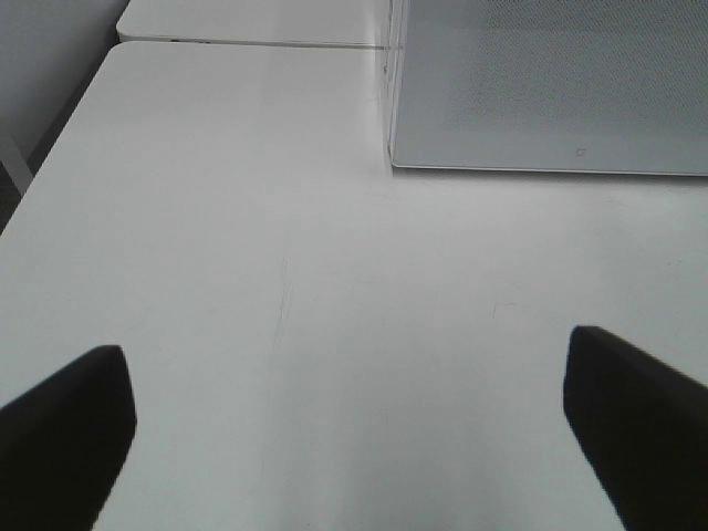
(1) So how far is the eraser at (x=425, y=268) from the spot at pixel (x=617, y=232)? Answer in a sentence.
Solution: I don't see any eraser in this image.
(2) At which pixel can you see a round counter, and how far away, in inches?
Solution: No round counter in view, so I can't say.
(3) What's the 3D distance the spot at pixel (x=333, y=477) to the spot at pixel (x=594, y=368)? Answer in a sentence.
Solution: In the real scene, the spot at pixel (x=333, y=477) and the spot at pixel (x=594, y=368) are separated by 10.6 in, point to point.
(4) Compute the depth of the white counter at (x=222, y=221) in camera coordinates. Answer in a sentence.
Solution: From where the picture was taken, the white counter at (x=222, y=221) is about 19.5 in away.
